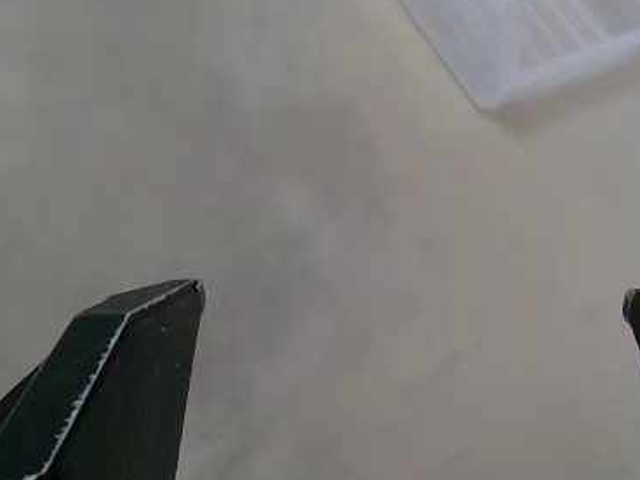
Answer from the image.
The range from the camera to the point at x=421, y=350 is 0.196 meters.
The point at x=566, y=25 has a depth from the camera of 0.277 meters.
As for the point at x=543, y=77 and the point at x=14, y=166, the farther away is the point at x=543, y=77.
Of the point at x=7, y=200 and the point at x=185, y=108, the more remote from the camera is the point at x=185, y=108.
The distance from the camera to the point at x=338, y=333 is 0.193 meters.
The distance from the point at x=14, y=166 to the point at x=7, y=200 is 0.011 meters.
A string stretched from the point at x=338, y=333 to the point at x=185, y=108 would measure 0.084 meters.
